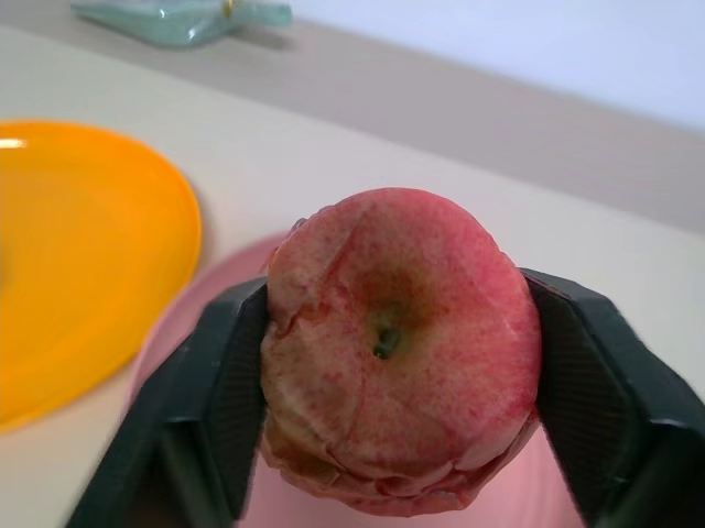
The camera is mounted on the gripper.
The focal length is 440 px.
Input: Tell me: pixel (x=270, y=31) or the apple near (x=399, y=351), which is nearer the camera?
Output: the apple near (x=399, y=351)
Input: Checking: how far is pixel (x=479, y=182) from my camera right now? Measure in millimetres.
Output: roughly 351 millimetres
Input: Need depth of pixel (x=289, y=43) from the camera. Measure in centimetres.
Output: roughly 47.7 centimetres
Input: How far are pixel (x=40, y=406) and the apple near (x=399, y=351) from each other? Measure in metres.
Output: roughly 0.168 metres
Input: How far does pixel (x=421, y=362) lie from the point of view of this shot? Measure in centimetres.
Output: roughly 7.5 centimetres
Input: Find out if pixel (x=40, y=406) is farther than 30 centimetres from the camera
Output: no
